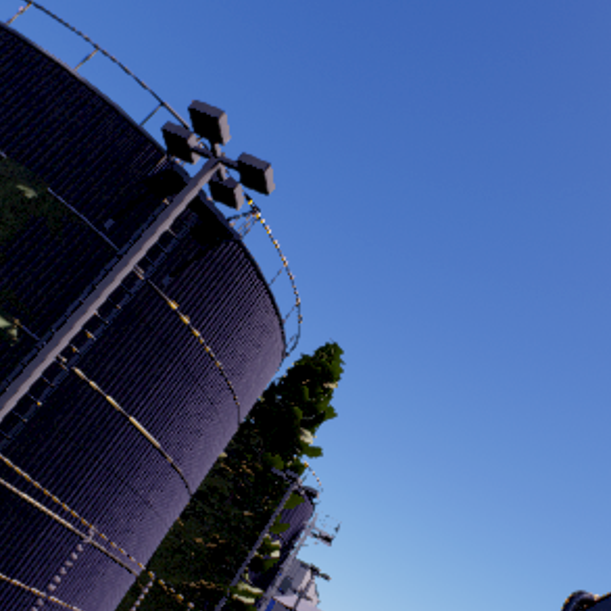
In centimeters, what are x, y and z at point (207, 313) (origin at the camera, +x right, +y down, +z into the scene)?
(-281, 38, 2001)

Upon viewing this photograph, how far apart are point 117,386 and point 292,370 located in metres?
16.9

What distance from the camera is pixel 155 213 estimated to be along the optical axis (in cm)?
1849

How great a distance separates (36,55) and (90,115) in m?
2.02

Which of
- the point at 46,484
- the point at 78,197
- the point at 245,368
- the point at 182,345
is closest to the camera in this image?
the point at 46,484

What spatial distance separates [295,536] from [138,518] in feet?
73.1

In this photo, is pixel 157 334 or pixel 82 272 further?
pixel 157 334

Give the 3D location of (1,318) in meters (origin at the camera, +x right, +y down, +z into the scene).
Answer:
(-6.97, 0.41, 16.03)

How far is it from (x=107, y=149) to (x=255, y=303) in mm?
6251

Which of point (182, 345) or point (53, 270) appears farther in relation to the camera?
point (182, 345)

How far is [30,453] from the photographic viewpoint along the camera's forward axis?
16349 millimetres

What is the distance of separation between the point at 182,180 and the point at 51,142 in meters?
3.44

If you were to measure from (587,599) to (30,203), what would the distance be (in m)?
38.0

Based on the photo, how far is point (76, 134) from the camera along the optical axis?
715 inches

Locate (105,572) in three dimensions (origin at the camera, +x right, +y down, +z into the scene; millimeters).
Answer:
(-5719, 7778, 18912)

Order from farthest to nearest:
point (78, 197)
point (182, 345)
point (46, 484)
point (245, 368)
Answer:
point (245, 368), point (182, 345), point (78, 197), point (46, 484)

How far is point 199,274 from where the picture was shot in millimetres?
19663

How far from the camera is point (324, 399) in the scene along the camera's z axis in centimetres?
3391

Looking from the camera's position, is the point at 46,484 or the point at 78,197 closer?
the point at 46,484

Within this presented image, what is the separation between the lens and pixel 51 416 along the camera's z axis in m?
16.7

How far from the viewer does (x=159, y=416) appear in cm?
1915

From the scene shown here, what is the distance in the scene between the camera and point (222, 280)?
20313mm

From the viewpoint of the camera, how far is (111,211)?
59.5 feet
